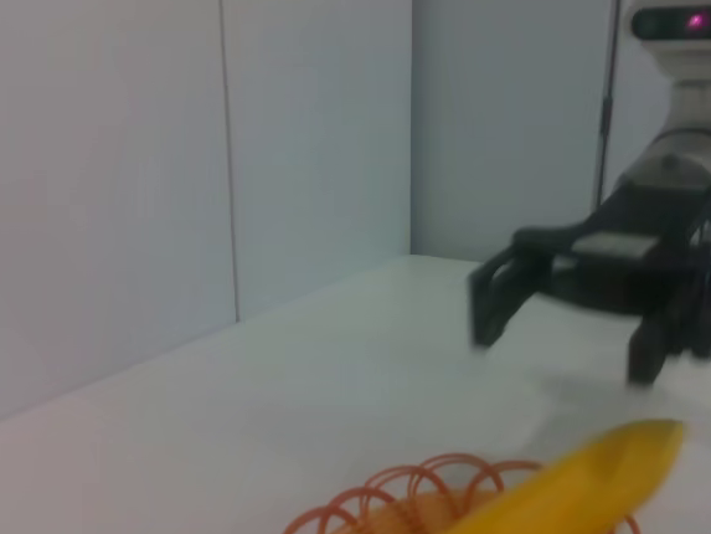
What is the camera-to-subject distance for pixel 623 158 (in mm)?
861

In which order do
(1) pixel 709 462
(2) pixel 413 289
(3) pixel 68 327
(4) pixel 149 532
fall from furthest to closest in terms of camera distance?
(2) pixel 413 289, (3) pixel 68 327, (1) pixel 709 462, (4) pixel 149 532

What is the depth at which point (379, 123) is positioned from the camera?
0.878 meters

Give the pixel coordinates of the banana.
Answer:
(563,499)

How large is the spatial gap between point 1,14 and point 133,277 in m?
0.212

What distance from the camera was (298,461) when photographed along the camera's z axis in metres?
0.460

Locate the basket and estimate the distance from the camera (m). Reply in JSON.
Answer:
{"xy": [377, 529], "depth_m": 0.320}

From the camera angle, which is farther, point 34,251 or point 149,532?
point 34,251

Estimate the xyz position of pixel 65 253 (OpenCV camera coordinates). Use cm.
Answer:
(-20.4, -0.9, 53.7)

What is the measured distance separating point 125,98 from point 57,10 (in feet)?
0.257

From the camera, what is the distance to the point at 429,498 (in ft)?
1.114

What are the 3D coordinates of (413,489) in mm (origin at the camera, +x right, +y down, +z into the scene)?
(27, 102, 347)

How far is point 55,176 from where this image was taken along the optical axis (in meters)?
0.519

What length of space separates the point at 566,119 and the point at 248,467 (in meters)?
0.599

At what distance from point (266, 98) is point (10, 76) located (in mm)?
256

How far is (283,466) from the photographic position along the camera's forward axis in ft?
1.492

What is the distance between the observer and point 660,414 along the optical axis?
52.2 centimetres

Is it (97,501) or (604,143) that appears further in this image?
(604,143)

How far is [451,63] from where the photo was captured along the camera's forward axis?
921 mm
